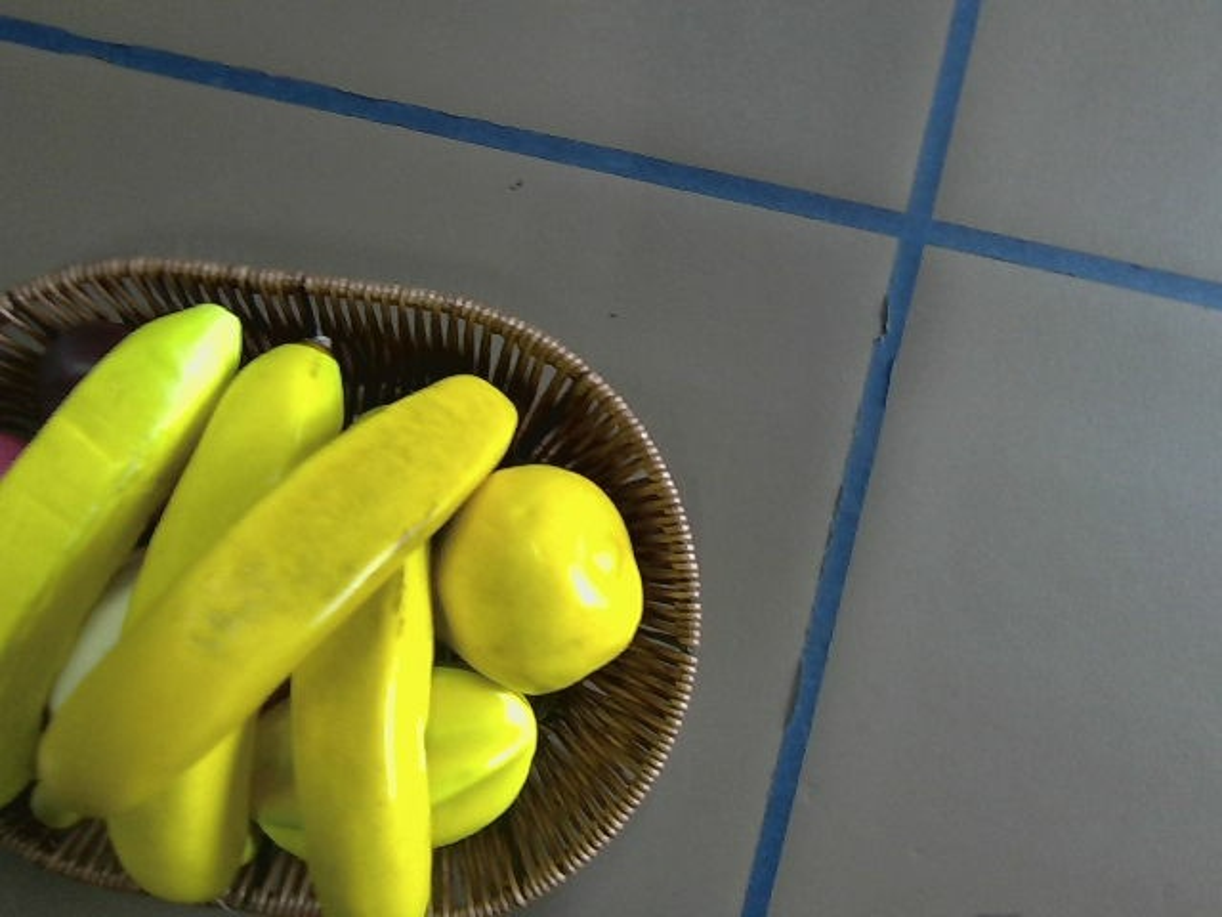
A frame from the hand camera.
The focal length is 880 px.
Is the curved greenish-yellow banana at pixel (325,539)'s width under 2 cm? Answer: no
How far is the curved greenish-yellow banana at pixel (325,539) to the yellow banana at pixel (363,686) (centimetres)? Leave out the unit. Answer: 5.0
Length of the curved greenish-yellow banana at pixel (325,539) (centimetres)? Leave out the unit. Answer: 17.0
